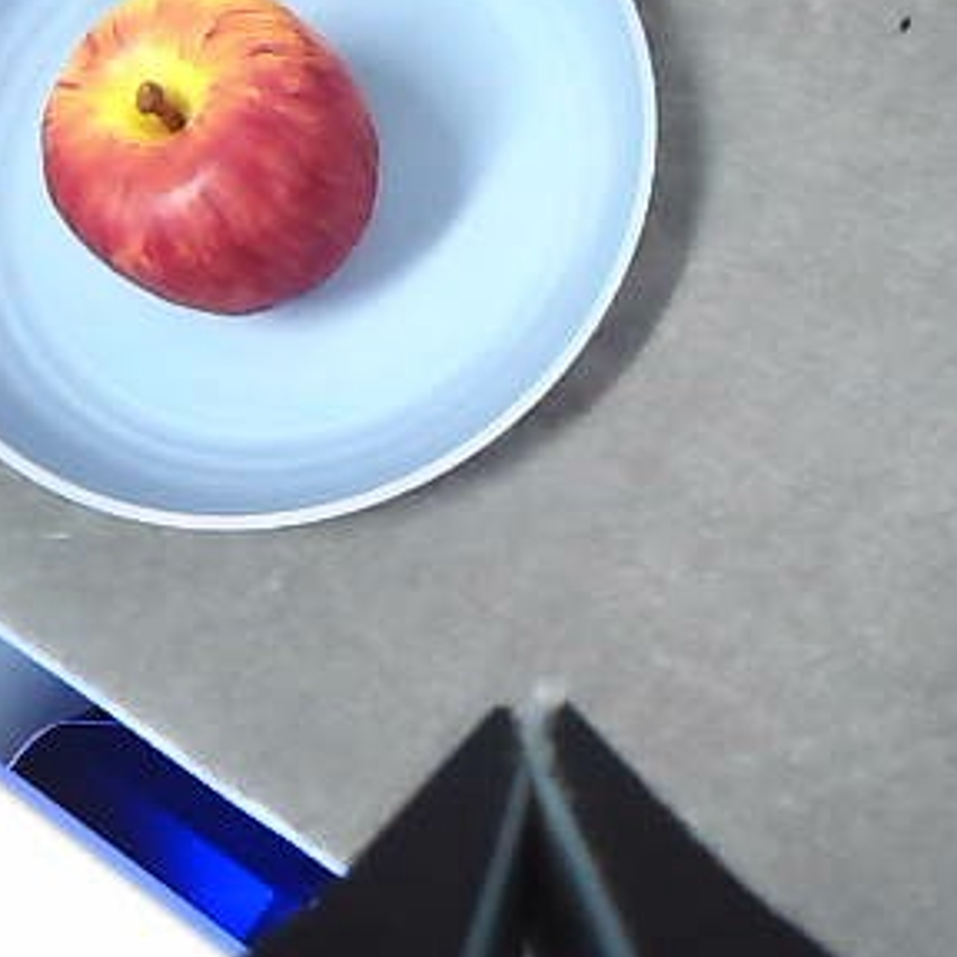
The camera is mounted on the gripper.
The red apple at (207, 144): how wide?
0.075 meters
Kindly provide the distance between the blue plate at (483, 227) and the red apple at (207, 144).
0.079 meters
